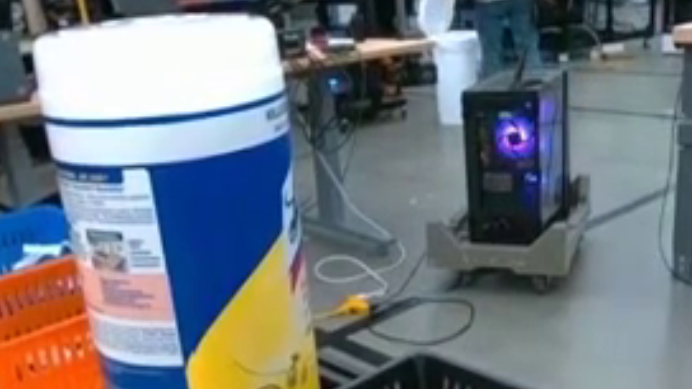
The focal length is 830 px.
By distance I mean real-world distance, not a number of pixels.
Distance (point (563, 316), point (377, 191)): 1.257 m
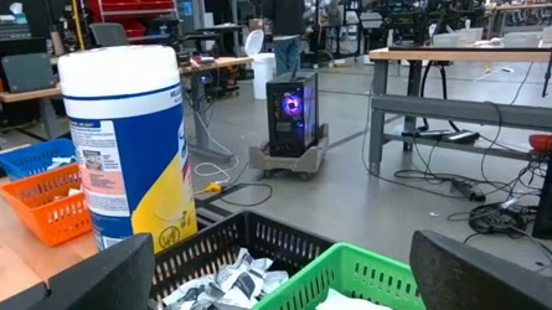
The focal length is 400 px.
Distance (point (426, 115), point (393, 213)): 0.585 m
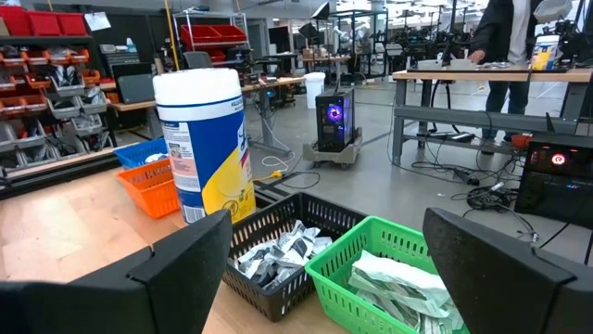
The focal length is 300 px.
Distance (point (47, 270), point (216, 235)): 0.404 m
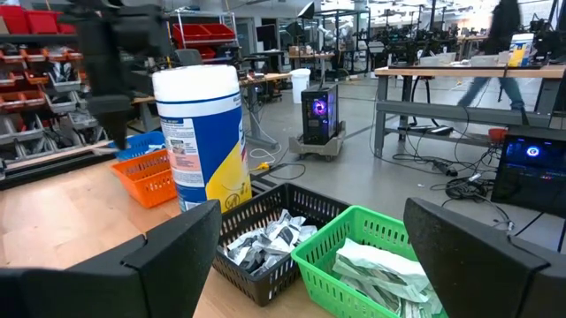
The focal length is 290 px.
Distance (point (500, 34), point (123, 288)): 2.875 m
